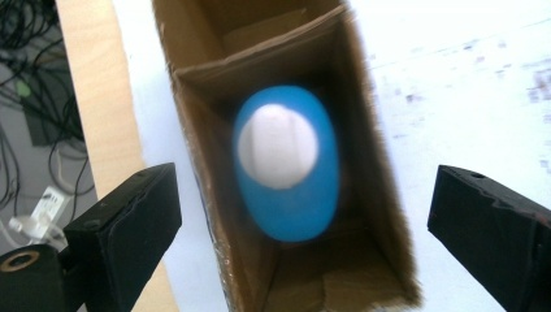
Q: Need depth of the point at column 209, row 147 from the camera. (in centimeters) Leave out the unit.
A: 16.8
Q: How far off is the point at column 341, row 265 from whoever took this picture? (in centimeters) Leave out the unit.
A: 20.8
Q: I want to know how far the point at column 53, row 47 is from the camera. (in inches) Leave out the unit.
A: 42.2
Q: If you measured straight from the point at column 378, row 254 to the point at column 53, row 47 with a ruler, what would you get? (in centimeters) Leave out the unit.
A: 135.7
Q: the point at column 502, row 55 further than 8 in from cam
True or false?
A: true
